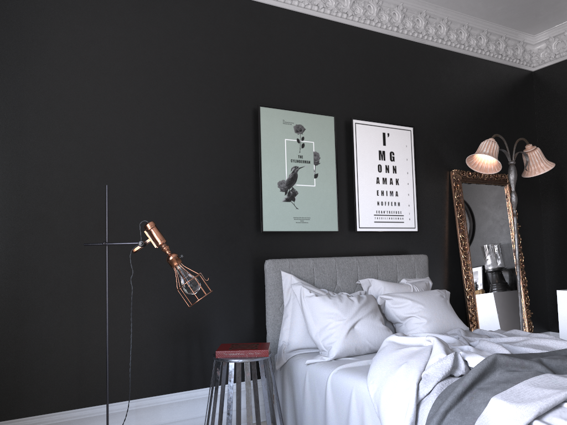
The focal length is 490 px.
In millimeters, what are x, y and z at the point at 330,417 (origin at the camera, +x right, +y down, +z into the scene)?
(299, 1250, 3142)

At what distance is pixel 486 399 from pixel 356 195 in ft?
8.49

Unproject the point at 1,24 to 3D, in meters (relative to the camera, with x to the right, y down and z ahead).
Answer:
(-1.88, -1.32, 3.27)

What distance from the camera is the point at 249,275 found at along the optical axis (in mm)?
4022

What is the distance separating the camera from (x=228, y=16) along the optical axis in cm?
410

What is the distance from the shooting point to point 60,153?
11.1 feet

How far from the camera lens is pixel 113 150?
11.7ft

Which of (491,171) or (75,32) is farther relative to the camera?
(491,171)

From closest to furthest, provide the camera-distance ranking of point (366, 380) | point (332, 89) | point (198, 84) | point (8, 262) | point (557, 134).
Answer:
point (366, 380) → point (8, 262) → point (198, 84) → point (332, 89) → point (557, 134)

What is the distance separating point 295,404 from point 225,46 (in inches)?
113

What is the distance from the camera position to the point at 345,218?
4.54m

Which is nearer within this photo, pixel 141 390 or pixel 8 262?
pixel 8 262

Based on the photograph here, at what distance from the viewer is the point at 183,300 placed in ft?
12.3

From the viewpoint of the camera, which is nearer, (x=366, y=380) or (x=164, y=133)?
(x=366, y=380)

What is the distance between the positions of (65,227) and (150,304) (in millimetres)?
809

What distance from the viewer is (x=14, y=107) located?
3271 mm

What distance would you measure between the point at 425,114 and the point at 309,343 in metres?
2.80

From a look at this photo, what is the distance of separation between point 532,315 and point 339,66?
146 inches

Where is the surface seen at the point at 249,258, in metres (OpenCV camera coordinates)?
(-0.28, 0.29, 4.03)

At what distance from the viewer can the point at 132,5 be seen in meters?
3.71

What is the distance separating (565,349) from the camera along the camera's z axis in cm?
284

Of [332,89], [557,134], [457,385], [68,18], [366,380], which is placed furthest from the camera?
[557,134]

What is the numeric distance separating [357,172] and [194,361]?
2213mm
